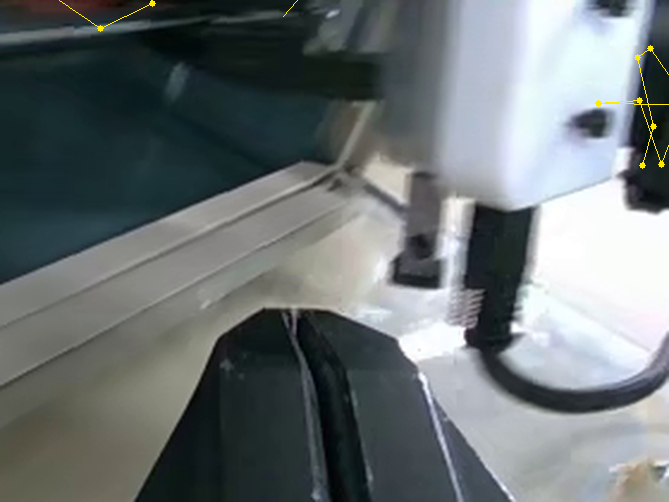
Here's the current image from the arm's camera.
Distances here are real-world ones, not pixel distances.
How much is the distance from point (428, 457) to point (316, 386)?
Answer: 0.5 inches
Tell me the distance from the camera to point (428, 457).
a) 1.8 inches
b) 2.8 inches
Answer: b
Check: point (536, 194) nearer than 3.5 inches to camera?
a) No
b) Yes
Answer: a
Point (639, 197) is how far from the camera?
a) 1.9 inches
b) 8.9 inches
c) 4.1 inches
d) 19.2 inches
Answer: b
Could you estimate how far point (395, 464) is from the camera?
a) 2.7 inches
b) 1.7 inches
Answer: a
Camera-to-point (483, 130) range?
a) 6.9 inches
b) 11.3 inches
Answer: a
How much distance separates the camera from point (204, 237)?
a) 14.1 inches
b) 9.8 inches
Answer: b
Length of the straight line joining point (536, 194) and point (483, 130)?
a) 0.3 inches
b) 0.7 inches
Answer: b
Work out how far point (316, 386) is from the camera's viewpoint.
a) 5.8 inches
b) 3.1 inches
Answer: b
